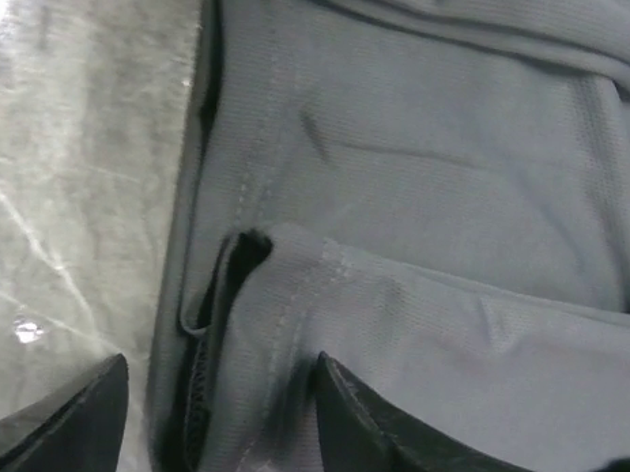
For alignment with the grey cloth at x=437, y=148, is a left correction of the hand required? Reply YES or NO.
Answer: NO
how far do the fingers have to go forward to get to the grey cloth at x=437, y=148
Answer: 5.4 centimetres forward.
